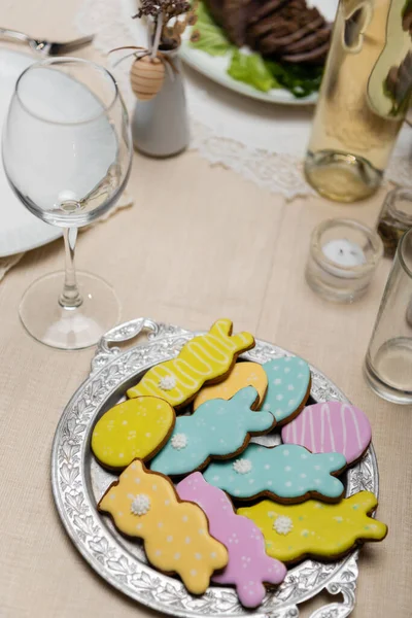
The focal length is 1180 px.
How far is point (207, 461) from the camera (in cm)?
76.6
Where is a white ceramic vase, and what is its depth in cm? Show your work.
Location: (163, 115)
Opposite edges: (153, 156), (177, 50)
Apparent size = sqrt((177 - 153)**2 + (156 - 50)**2) = 109 px
Physical size ~ 9.0 cm
Depth = focal length * physical size / apparent size = 1180 * 9.0 / 109 = 97.4 cm
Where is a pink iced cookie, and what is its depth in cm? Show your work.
Location: (235, 542)
Opposite edges: (193, 473), (265, 593)
Apparent size = sqrt((265 - 193)**2 + (593 - 473)**2) = 140 px
Physical size ~ 8.7 cm
Depth = focal length * physical size / apparent size = 1180 * 8.7 / 140 = 73.3 cm
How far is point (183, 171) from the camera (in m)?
1.01
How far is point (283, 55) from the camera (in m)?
1.04
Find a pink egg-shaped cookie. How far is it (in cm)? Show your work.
Location: (331, 430)
Opposite edges: (284, 426), (371, 433)
Apparent size = sqrt((371 - 284)**2 + (433 - 426)**2) = 87 px
Physical size ~ 5.8 cm
Depth = focal length * physical size / apparent size = 1180 * 5.8 / 87 = 78.7 cm
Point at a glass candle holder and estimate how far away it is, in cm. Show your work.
Location: (342, 260)
Opposite edges: (329, 300), (354, 220)
Apparent size = sqrt((354 - 329)**2 + (300 - 220)**2) = 84 px
Physical size ~ 6.6 cm
Depth = focal length * physical size / apparent size = 1180 * 6.6 / 84 = 92.7 cm
